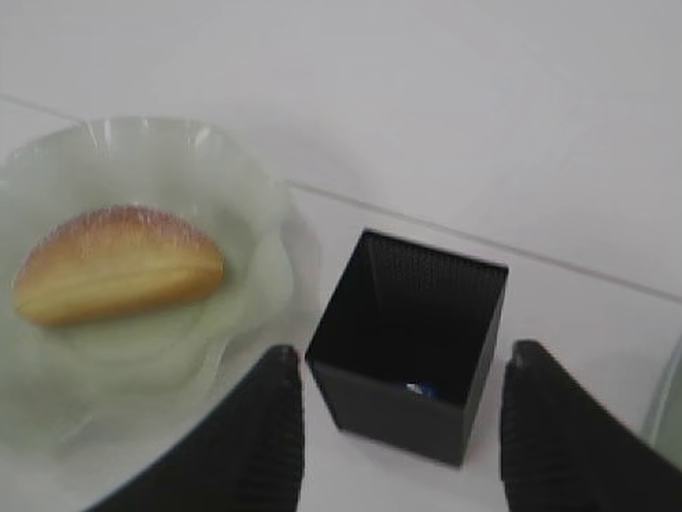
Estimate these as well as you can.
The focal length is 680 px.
Q: Could you estimate how far the bread is from the camera? Report lengths in mm.
A: 374
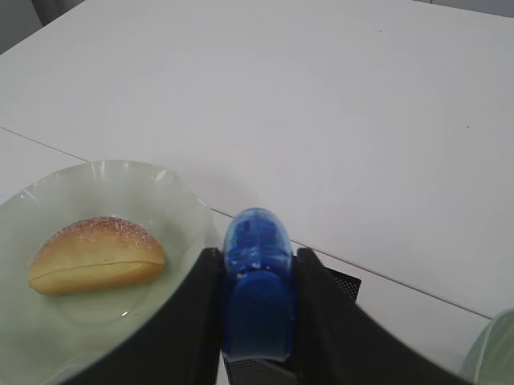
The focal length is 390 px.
Q: Could you estimate how far the blue pencil sharpener is from the camera? Report lengths in mm.
A: 94
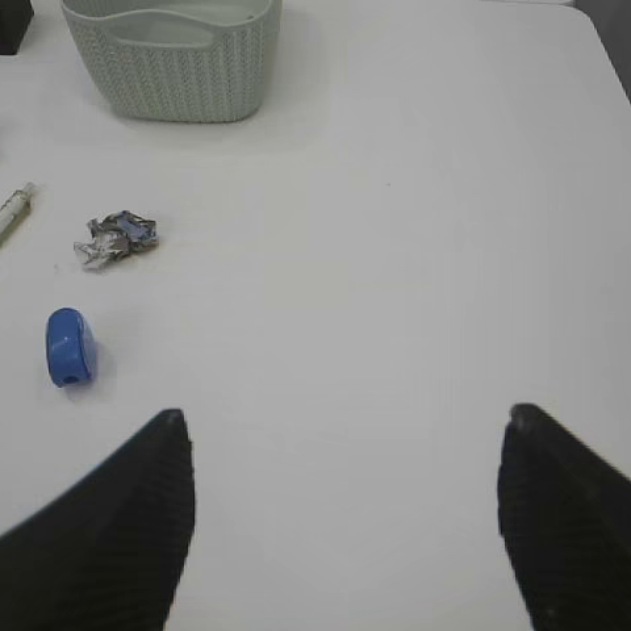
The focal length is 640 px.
Q: Could you estimate how far the blue sharpener is from the camera? Report lengths in mm.
A: 348
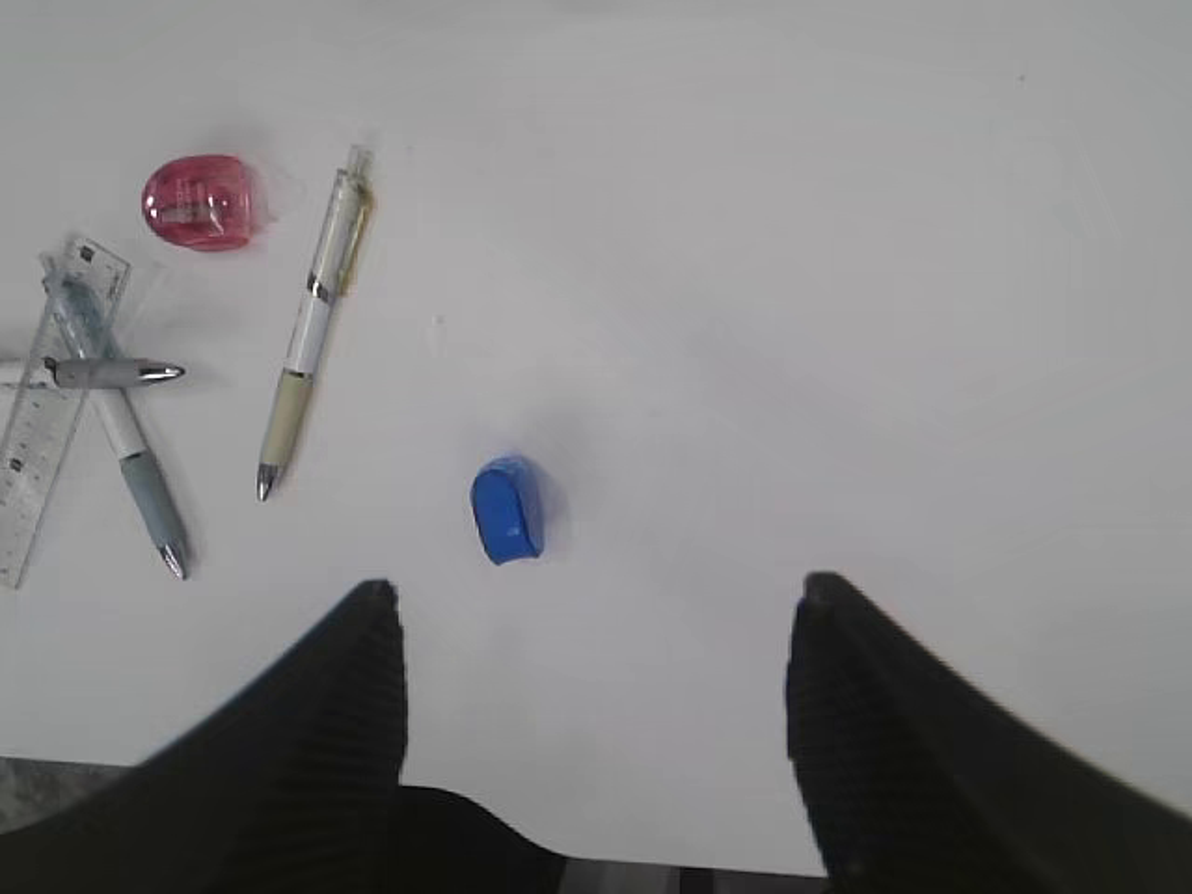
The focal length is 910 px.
Q: Could you estimate how far the blue sharpener near [507, 513] is from the camera? Report lengths in mm.
A: 334
